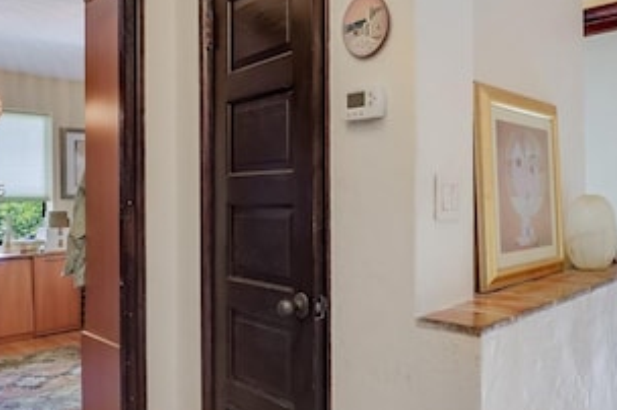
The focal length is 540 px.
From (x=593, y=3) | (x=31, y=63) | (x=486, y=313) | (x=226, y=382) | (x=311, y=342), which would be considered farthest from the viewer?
(x=31, y=63)

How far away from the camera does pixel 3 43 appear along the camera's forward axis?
5089 mm

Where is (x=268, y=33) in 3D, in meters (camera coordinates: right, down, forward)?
(-0.12, -0.57, 1.83)

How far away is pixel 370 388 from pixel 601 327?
3.23 ft

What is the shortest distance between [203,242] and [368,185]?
856 millimetres

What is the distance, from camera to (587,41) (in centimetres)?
378

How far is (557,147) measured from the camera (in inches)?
84.2

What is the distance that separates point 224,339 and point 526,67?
1.57 meters

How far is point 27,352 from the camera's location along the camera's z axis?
5.18 m

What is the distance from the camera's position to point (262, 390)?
73.3 inches

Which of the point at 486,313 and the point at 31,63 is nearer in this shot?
the point at 486,313

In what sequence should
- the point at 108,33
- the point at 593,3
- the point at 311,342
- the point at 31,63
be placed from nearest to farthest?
the point at 311,342 → the point at 108,33 → the point at 593,3 → the point at 31,63

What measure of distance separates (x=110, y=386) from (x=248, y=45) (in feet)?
4.99

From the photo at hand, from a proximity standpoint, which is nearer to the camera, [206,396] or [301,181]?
[301,181]

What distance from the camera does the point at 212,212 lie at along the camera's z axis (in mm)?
2108

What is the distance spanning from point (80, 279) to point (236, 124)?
1263 millimetres

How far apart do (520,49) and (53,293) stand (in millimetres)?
5190

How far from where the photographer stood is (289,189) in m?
1.74

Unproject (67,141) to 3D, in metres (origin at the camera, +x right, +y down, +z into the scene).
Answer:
(-2.50, -0.70, 6.28)

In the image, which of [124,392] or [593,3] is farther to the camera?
[593,3]

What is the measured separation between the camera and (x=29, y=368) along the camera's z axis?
4.70m

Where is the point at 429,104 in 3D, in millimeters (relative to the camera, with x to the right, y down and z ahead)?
(333, -272, 1422)

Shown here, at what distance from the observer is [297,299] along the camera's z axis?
1691 mm
